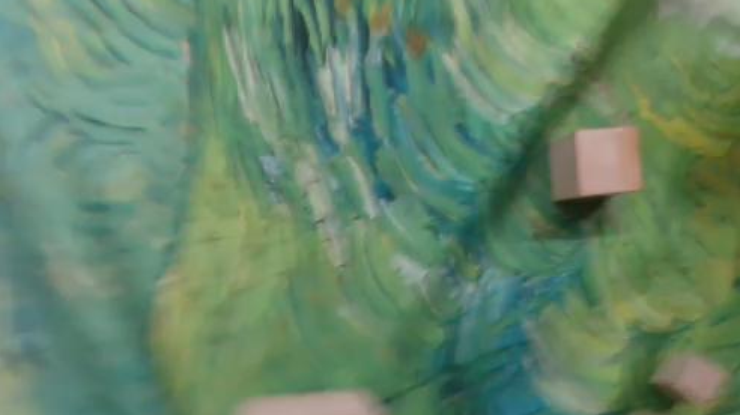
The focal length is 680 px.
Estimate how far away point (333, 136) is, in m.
0.34
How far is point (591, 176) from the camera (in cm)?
32.4
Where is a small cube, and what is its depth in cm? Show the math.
Pixel: (596, 155)
Opposite edges: (592, 129), (598, 196)
Size in the image = √((598 − 592)² + (196 − 129)²) = 67 px
True size ≈ 3.2 cm
Depth = focal length × true size ÷ size in the image = 680 × 3.2 ÷ 67 = 32.5 cm
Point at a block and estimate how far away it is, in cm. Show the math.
Pixel: (689, 378)
Opposite edges: (680, 398), (701, 357)
Size in the image = √((701 − 680)² + (398 − 357)²) = 46 px
True size ≈ 2.4 cm
Depth = focal length × true size ÷ size in the image = 680 × 2.4 ÷ 46 = 35.5 cm
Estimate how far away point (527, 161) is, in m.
0.35
